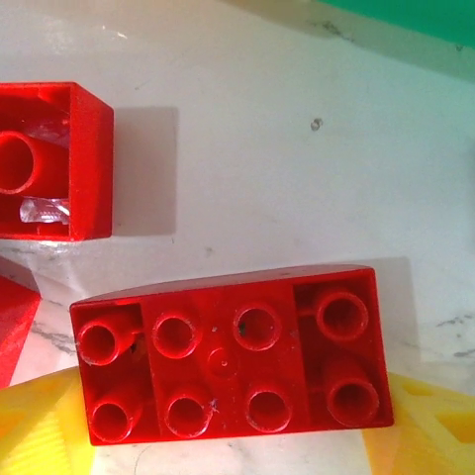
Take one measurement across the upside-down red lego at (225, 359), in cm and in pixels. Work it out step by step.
Physical span ≈ 6.0 cm
Endpoints: (82, 376), (382, 342)
Span in pixels = √((382 - 82)² + (376 - 342)²) = 302 px
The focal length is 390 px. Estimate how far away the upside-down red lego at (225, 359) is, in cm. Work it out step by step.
Distance = focal length × physical span / span in pixels = 390 × 6.0 / 302 = 7.7 cm
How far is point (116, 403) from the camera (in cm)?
7.5
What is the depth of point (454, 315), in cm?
9.1
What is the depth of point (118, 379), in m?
0.080
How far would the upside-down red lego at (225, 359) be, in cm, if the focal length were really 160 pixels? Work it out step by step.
Distance = focal length × physical span / span in pixels = 160 × 6.0 / 302 = 3.2 cm
